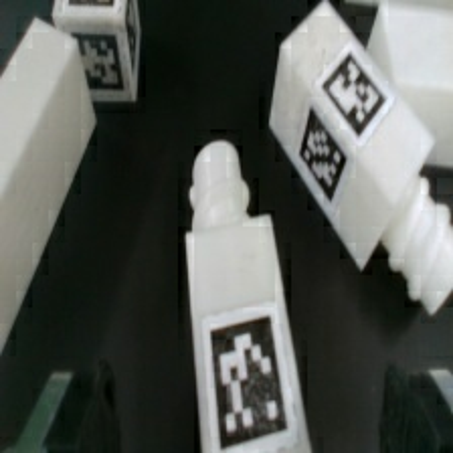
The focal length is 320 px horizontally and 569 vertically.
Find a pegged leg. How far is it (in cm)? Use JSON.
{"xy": [239, 304], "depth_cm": 10.3}
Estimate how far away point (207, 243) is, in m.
0.109
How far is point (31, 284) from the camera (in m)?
0.132
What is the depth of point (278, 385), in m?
0.096
